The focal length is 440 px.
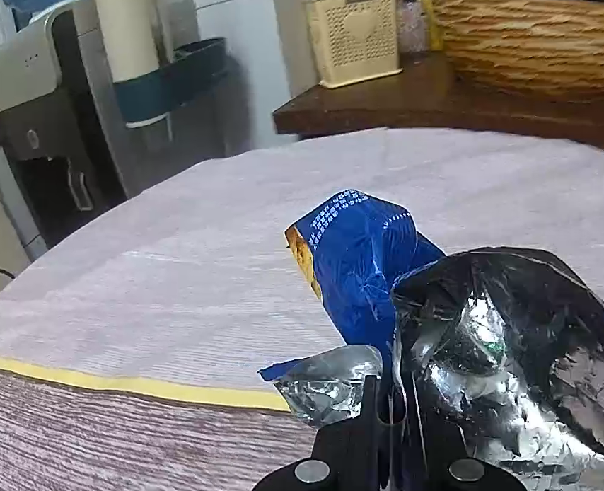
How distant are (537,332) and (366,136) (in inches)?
14.89

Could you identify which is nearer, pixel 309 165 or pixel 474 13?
pixel 309 165

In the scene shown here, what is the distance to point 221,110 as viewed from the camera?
76.1 cm

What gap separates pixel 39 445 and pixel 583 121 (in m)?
0.596

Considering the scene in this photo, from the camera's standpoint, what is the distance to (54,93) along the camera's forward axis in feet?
1.633

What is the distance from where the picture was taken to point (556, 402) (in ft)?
0.281

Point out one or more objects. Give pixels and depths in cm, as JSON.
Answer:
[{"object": "woven basket", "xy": [551, 42], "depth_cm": 41.4}, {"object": "cream utensil holder", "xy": [353, 35], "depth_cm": 63.9}, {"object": "purple tablecloth", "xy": [105, 297], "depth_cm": 30.9}, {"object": "crumpled blue snack wrapper", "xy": [530, 368], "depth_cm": 9.3}]

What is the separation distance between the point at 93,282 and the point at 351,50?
532 mm

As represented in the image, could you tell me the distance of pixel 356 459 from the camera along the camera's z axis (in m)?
0.079

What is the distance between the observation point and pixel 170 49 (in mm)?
527

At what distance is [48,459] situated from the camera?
199mm

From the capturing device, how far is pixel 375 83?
2.188 feet

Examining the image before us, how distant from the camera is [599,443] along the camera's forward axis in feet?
0.242

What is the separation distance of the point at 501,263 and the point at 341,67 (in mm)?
631

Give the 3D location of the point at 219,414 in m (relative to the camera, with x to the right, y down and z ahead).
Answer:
(-0.045, 0.084, 0.207)

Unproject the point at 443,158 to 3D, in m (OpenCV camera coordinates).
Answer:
(0.127, -0.082, 0.377)

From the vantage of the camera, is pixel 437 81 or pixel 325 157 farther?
pixel 437 81

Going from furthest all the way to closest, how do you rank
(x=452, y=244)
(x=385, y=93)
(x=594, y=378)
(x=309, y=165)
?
1. (x=385, y=93)
2. (x=309, y=165)
3. (x=452, y=244)
4. (x=594, y=378)
